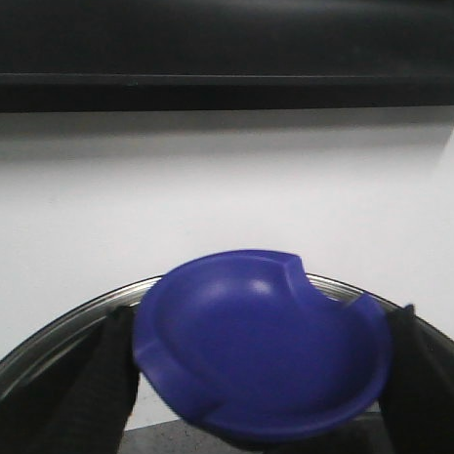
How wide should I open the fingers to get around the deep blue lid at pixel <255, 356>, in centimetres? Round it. approximately 5cm
